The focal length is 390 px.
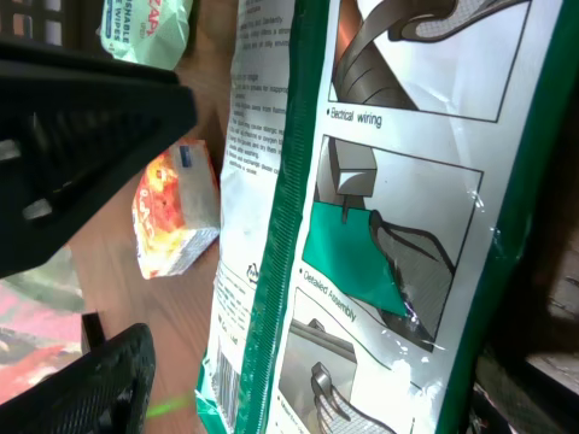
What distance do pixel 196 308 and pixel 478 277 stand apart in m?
0.193

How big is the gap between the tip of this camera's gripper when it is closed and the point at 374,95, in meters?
0.068

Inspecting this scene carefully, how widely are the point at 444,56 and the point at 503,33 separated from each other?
1.2 centimetres

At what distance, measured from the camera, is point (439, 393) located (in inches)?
3.50

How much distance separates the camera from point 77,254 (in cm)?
72.5

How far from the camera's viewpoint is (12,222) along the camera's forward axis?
0.395 ft

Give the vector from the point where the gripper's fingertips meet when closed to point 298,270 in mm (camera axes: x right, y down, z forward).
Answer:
(1, -17, 32)

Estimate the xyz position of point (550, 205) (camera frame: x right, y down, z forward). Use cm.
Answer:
(5.3, -0.2, 7.7)

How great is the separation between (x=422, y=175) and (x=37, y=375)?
117.1 centimetres

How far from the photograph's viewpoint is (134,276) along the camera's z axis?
37.1 cm

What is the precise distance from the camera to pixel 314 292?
0.121m

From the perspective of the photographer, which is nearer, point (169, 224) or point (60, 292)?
point (169, 224)

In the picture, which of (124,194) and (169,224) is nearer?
(169,224)

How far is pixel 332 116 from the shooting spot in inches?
4.33

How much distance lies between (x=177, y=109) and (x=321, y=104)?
6.0 cm

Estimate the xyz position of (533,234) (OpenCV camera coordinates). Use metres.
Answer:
(0.051, 0.004, 0.080)

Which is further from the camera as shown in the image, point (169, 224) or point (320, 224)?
point (169, 224)

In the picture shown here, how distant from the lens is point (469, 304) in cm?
8.3

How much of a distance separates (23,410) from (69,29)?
0.404m

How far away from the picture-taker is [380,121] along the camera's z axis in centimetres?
9.6

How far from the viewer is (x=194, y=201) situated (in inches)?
7.54

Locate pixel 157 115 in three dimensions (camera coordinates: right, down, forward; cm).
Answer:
(-4.7, -3.7, 14.2)

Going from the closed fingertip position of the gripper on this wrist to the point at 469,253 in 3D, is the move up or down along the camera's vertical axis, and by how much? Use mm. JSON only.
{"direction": "up", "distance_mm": 27}

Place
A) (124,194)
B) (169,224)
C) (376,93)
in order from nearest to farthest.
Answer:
(376,93), (169,224), (124,194)

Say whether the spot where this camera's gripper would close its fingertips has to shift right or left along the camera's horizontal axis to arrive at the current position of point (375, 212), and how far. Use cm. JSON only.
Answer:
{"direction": "right", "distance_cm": 1.9}

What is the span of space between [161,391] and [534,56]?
0.337 m

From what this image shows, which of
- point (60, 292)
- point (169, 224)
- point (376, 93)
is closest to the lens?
point (376, 93)
